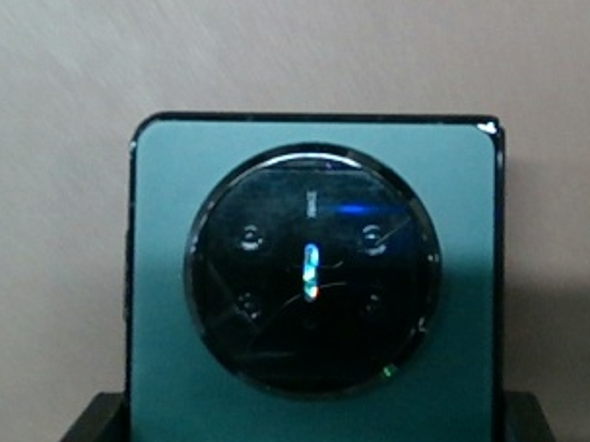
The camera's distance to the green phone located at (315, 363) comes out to 0.136 meters.
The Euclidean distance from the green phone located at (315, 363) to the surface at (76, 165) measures 0.078 meters.
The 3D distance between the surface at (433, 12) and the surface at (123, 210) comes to 0.086 meters.
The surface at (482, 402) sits 0.137 meters from the camera.
